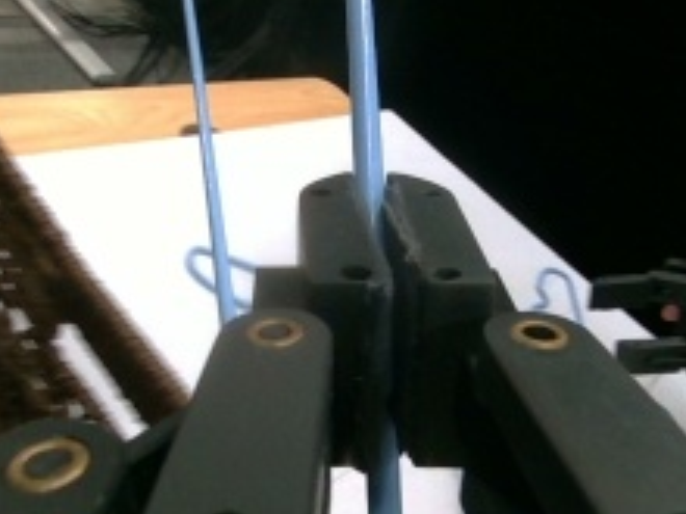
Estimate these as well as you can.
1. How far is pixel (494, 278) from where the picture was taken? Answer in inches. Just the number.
3.5
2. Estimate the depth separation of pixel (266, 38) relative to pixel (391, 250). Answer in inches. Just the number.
62.6
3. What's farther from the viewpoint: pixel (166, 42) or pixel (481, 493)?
pixel (166, 42)
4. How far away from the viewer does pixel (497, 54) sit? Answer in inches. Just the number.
54.8
